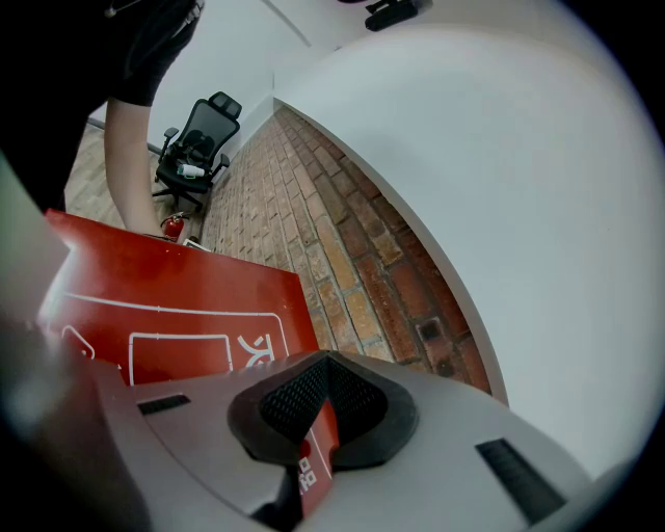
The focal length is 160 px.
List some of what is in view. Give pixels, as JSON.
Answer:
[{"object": "black office chair", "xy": [197, 140]}]

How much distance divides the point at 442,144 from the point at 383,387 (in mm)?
314

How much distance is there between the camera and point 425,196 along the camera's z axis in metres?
0.176

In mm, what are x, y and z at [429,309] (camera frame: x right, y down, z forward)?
(193, 66, 267)

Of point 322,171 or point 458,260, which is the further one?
point 322,171

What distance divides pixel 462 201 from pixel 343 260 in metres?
0.281

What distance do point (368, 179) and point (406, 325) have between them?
1.299 feet

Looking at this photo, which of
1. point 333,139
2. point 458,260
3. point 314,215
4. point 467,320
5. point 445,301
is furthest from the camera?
point 314,215

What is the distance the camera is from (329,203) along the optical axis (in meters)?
0.459

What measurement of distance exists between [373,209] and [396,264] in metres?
0.158

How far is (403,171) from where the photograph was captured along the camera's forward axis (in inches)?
7.80

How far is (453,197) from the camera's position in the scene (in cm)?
15.6

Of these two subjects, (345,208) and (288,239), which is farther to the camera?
(288,239)

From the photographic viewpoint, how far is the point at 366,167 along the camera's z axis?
0.266m

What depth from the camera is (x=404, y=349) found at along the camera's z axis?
0.900 feet

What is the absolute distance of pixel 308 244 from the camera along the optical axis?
468 millimetres

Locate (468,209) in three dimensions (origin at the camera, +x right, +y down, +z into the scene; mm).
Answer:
(168, -79, 144)

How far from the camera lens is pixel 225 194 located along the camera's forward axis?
1.132m
